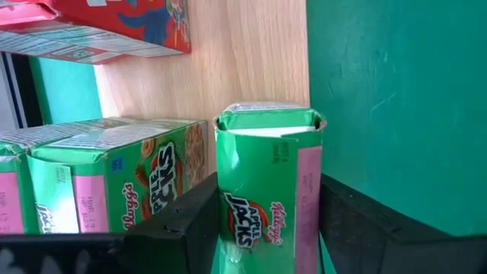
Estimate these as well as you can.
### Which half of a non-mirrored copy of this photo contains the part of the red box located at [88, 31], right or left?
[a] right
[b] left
b

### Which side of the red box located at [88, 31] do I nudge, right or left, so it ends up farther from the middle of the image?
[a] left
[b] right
b

